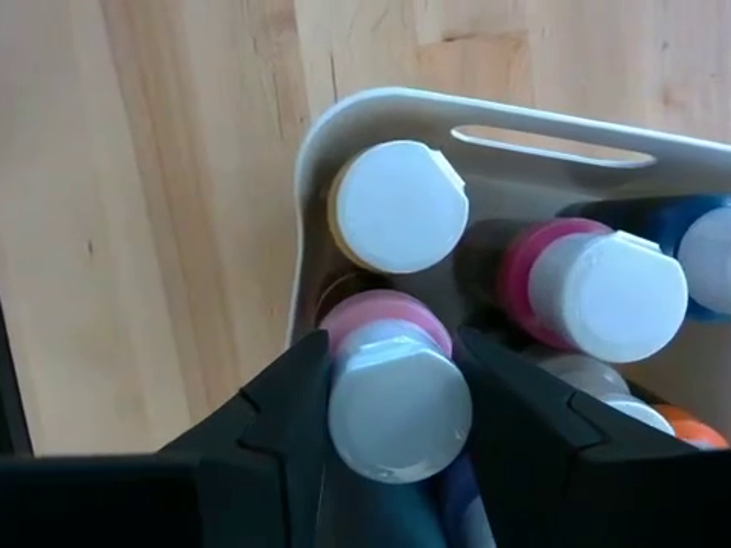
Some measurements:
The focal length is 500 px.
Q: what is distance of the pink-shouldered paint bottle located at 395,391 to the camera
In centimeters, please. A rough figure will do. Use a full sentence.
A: The pink-shouldered paint bottle located at 395,391 has a depth from the camera of 9 cm.
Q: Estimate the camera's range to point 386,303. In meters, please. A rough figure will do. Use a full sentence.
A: From the lens, point 386,303 is about 0.11 m away.
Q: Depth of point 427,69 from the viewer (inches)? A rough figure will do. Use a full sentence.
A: Point 427,69 is at a depth of 8 in.
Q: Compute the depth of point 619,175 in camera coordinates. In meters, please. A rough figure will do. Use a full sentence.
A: Seen from the camera, point 619,175 lies at a depth of 0.15 m.
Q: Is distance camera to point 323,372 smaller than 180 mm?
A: yes
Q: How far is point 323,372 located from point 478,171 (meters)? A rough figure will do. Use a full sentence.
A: Point 323,372 and point 478,171 are 0.12 m apart.
